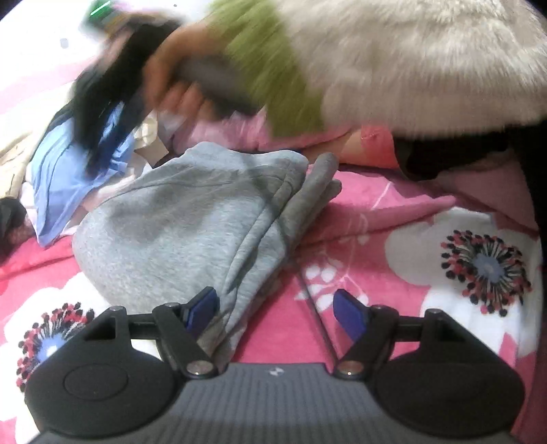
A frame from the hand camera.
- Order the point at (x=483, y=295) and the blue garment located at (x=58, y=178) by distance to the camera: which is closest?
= point at (x=483, y=295)
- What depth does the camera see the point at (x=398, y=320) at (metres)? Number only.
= 0.085
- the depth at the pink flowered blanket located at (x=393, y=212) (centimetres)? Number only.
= 26.7
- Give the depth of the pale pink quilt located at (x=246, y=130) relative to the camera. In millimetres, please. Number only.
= 422
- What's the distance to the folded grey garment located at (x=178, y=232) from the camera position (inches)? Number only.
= 8.3
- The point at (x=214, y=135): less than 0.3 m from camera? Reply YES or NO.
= NO
